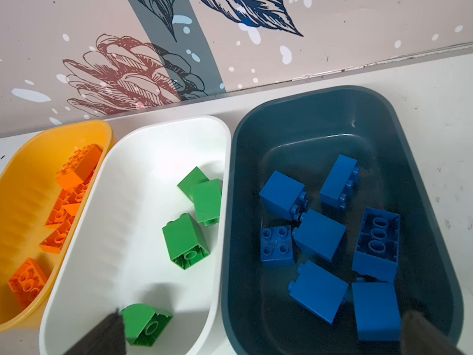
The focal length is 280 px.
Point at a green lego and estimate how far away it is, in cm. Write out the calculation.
Pixel: (186, 244)
Edge pixels: (172, 221), (196, 262)
Apparent size = sqrt((196 - 172)^2 + (262 - 221)^2) = 48 px
Physical size ≈ 5.0 cm
Distance = focal length * physical size / apparent size = 280 * 5.0 / 48 = 29.2 cm
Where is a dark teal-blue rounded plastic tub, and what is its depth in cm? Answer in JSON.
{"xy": [293, 134], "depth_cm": 34.1}
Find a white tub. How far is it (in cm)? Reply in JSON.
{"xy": [120, 270], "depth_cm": 31.6}
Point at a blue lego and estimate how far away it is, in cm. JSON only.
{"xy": [318, 289], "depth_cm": 22.7}
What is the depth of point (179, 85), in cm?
48.2
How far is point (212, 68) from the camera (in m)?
0.453
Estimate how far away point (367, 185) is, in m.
0.298
